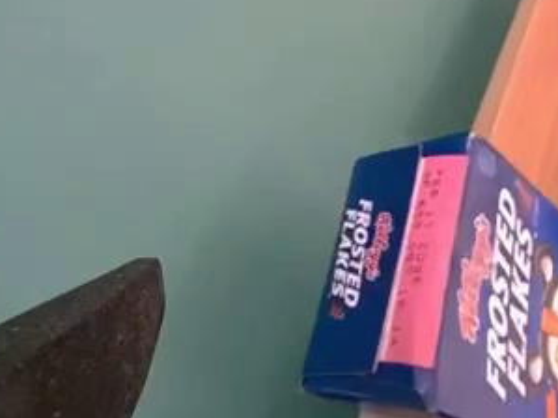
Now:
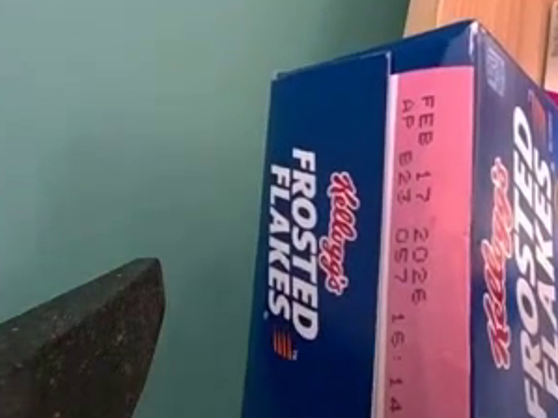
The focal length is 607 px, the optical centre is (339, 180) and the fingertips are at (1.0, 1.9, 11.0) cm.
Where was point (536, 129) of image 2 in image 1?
[521, 206]
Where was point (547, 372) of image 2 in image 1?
[511, 366]
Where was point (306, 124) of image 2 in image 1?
[370, 185]
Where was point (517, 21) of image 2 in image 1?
out of view
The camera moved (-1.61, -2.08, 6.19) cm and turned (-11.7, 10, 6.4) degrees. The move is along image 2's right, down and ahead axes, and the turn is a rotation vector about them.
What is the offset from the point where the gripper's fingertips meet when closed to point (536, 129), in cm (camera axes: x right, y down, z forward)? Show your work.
In image 1: (521, 206)
Lens distortion: small
With the camera's turn undone = (521, 206) rotated by (11.7, -10, -6.4) degrees = (407, 68)
Parallax in x = 407 - 536 = -129 px
Pixels from centre = 407 - 339 = 68 px
Depth = (focal length * move right - pixels from centre * move ahead) / parallax = (607 * (-1.61) - 68 * 6.19) / (-129) = (-977.27 - 420.92) / (-129) = -1398.19 / (-129) = 10.8 cm
Right of the camera = (x - centre x) * depth / focal length = (536 - 339) * 10.8 / 607 = 3.5 cm
Down from the camera = (y - centre y) * depth / focal length = (129 - 180) * 10.8 / 607 = -0.9 cm
Offset = (right, down, depth) - fingertips = (3.5, -0.9, 10.8) - (1.0, 1.9, 11.0) = (2.5, -2.8, -0.2) cm
Would the fingertips close on that exact spot? no
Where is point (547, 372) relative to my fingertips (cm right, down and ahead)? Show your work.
In image 1: (511, 366)
Lens distortion: small
With the camera's turn undone = (511, 366) rotated by (11.7, -10, -6.4) degrees = (408, 220)
Parallax in y = 220 - 372 = -152 px
Pixels from centre = 220 - 180 = 40 px
Depth = (focal length * move down - pixels from centre * move ahead) / parallax = (607 * (-2.08) - 40 * 6.19) / (-152) = (-1262.56 - 247.6) / (-152) = -1510.16 / (-152) = 9.9 cm
Right of the camera = (x - centre x) * depth / focal length = (547 - 339) * 9.9 / 607 = 3.4 cm
Down from the camera = (y - centre y) * depth / focal length = (372 - 180) * 9.9 / 607 = 3.1 cm
Offset = (right, down, depth) - fingertips = (3.4, 3.1, 9.9) - (1.0, 1.9, 11.0) = (2.4, 1.2, -1.1) cm
Would the fingertips close on that exact spot? maybe
